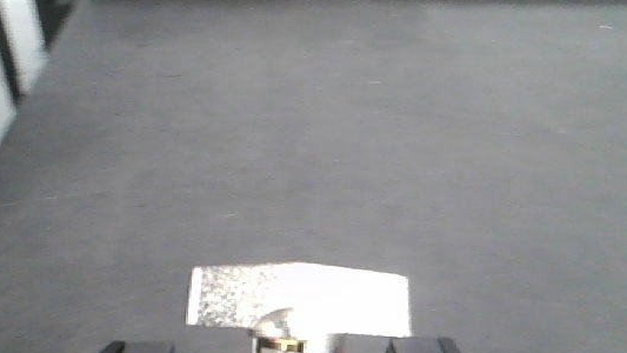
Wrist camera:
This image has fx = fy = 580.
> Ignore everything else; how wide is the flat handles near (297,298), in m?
~0.016 meters
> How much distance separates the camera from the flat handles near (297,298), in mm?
~122 millimeters
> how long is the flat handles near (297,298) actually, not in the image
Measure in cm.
~5.0 centimeters
